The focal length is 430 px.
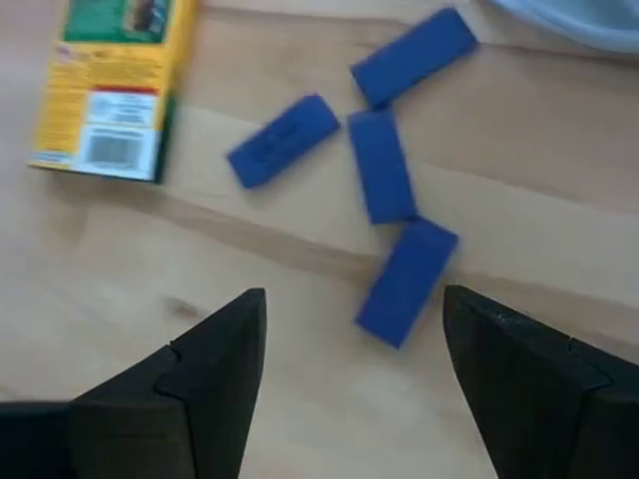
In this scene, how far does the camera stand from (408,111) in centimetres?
18.4

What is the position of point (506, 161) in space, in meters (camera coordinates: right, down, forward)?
(0.075, -0.031, 0.172)

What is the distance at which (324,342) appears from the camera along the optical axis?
0.602 feet

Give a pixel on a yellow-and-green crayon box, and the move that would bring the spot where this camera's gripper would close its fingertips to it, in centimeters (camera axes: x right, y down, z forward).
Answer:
(119,83), offset (-10.9, -9.4, 10.2)

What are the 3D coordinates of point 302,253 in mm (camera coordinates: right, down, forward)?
(-7, 6, 189)

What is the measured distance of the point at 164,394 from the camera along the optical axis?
5.8cm

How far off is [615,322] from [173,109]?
21.0cm

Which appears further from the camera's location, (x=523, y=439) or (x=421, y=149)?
(x=421, y=149)

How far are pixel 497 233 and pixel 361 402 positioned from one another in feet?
0.286

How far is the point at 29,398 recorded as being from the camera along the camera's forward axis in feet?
0.718

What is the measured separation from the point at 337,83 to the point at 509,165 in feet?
0.268

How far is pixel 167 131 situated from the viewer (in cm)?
21.0

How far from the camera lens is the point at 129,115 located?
0.681 feet

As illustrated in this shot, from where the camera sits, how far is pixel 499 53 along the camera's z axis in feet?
0.580

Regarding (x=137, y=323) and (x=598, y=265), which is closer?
(x=598, y=265)

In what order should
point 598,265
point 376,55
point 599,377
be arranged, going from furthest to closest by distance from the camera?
point 376,55
point 598,265
point 599,377

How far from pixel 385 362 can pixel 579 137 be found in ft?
0.384

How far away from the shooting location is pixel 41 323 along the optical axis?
22.1 cm
